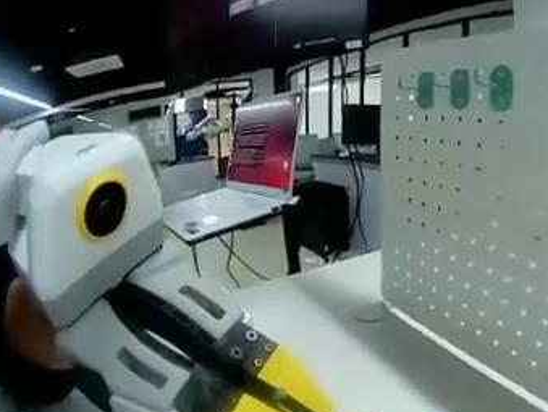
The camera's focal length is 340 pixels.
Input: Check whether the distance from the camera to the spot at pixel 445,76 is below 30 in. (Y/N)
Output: Y.
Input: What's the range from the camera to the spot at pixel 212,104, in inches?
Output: 211.9 in.
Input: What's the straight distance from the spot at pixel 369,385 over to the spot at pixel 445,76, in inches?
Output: 13.9 in.
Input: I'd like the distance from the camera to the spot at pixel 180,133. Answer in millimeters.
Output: 5343 mm.
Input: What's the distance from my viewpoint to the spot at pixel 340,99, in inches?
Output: 191.8 in.
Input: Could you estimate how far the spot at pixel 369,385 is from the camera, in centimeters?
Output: 33.2 cm.
